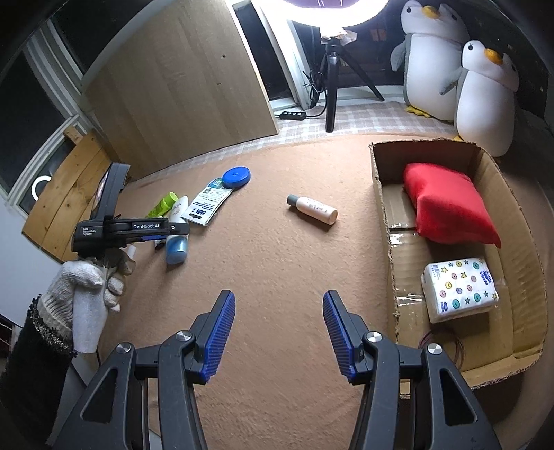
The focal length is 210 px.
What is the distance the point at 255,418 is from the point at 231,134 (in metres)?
0.492

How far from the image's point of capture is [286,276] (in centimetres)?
23.2

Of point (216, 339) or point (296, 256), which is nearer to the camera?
point (216, 339)

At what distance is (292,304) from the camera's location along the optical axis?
0.698 feet

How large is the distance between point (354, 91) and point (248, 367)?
0.558m

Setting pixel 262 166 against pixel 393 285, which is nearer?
pixel 393 285

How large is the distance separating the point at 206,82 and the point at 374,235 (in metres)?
0.417

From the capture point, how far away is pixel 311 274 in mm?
223

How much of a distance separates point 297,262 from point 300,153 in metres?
0.198

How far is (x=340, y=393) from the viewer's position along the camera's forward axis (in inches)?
5.91

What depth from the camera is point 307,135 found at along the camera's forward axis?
366 mm

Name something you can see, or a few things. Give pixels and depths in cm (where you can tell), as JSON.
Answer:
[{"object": "tripod", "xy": [332, 90], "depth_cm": 30.5}, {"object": "red cushion", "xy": [446, 207], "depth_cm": 14.5}, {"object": "tissue pack", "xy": [458, 289], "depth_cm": 12.6}, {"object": "cardboard box", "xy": [381, 194]}, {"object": "small beige bottle", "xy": [311, 209], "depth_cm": 24.9}, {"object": "leaning wooden board", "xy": [180, 87], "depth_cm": 33.7}]

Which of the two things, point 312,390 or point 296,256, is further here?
point 296,256

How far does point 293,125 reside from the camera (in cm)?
40.3

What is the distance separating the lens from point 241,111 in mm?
374

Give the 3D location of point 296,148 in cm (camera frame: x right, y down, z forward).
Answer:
(3.3, -16.1, 35.0)

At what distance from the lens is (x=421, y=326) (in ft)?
0.492

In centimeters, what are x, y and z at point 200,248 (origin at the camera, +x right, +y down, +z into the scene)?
(-11.3, 1.2, 30.0)
